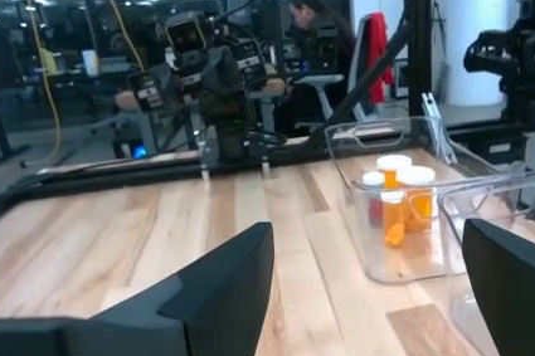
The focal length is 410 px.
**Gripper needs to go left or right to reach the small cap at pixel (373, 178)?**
right

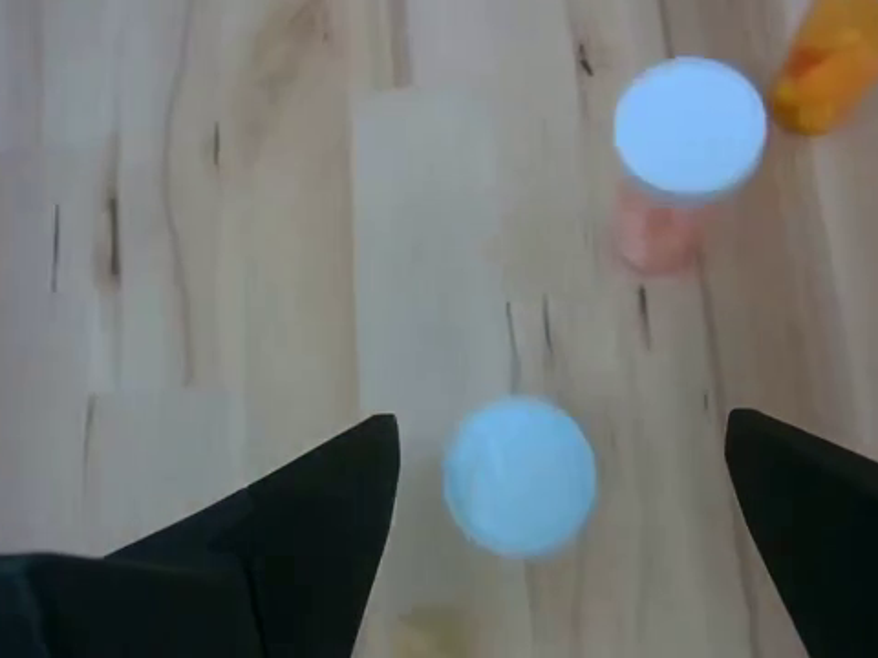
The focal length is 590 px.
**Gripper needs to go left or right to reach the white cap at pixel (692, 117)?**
right

